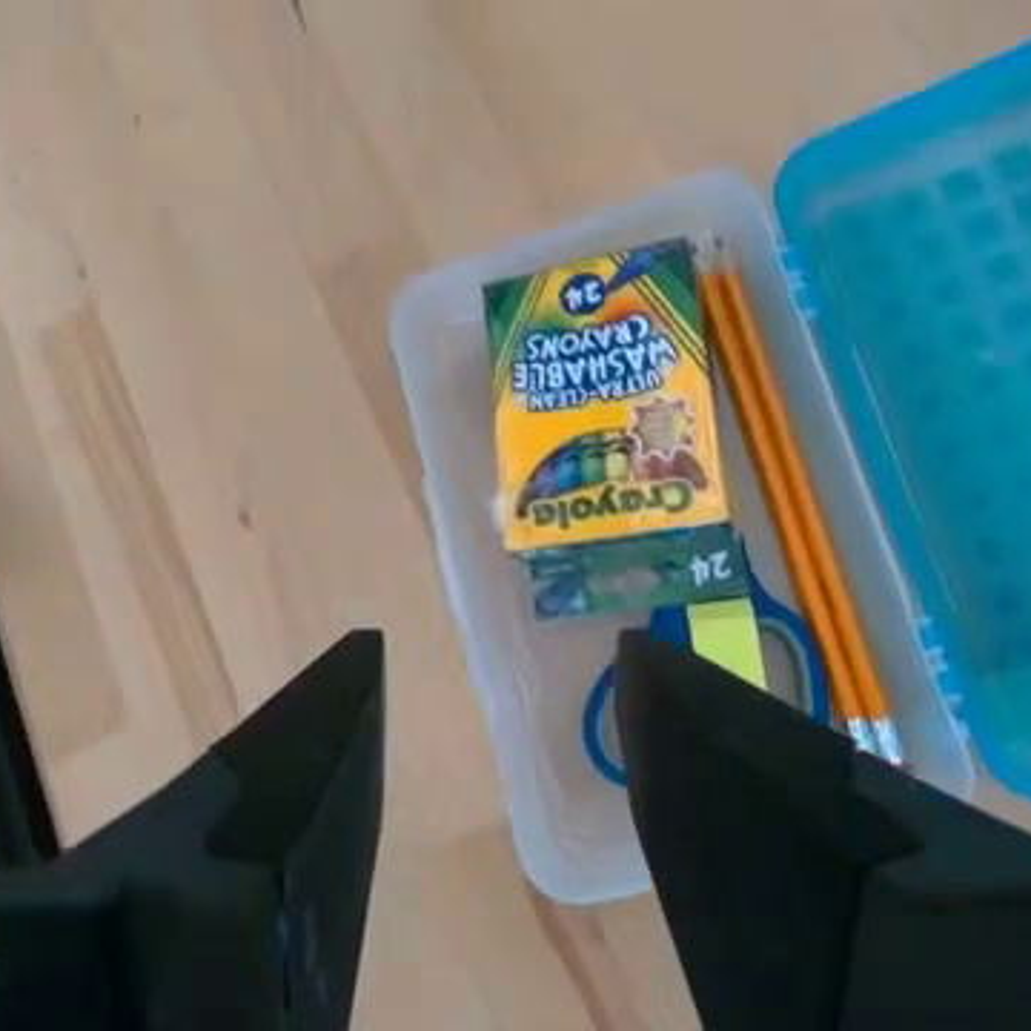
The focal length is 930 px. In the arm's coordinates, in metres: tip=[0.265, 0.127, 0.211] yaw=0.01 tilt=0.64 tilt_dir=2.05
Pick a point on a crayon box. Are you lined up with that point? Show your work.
Crayon box: at (608, 388)
Going straight down, the gripper lands at: (652, 697)
Error right in the image ≈ -0.006 m
Error up in the image ≈ 0.098 m
Image right, in the arm's axes = (cos(yaw), sin(yaw)) = (cos(0.01), sin(0.01)) = (1.000, 0.010)
Image up, in the arm's axes = (-sin(yaw), cos(yaw)) = (-0.010, 1.000)
Move = error right · image right + error up · image up = -0.006 · (1.000, 0.010) + 0.098 · (-0.010, 1.000) = (-0.007, 0.098) m
New position = tip + move = (0.265, 0.127) + (-0.007, 0.098) = (0.258, 0.225) m
Length of the move = √((-0.007)² + 0.098²) = 0.098 m
Lined up (within 0.02 m)? 0.098 ≥ 0.02, so no
